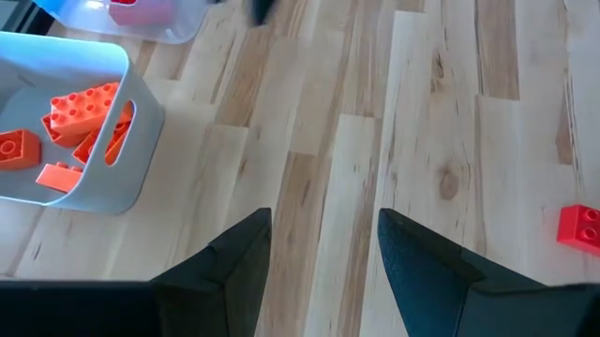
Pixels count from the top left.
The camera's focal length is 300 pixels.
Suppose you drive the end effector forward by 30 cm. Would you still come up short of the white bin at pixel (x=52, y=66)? no
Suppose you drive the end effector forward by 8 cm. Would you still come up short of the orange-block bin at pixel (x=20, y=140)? yes
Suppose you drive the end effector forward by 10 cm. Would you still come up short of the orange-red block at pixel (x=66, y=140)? yes
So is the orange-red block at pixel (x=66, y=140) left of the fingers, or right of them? left
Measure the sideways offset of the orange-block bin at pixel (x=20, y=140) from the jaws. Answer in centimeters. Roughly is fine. left 29
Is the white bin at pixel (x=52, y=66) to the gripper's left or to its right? left
